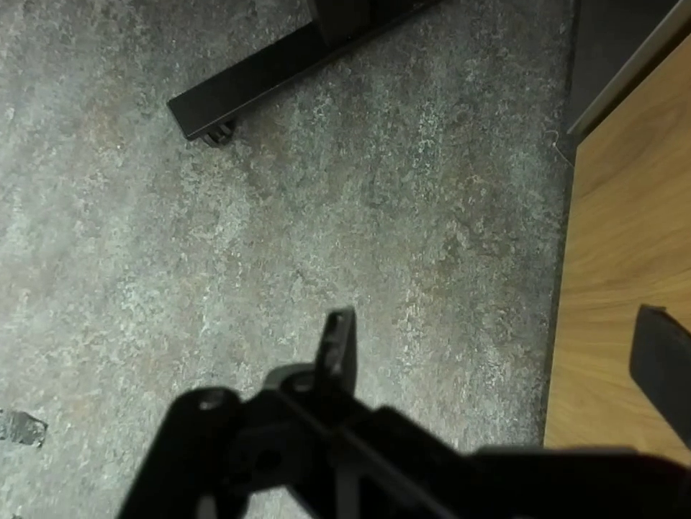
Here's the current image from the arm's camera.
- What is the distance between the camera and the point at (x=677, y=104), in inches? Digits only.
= 18.0
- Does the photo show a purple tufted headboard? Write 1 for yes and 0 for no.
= 0
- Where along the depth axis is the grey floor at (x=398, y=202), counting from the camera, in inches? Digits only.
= 34.2
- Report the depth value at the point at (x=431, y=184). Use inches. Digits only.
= 34.1
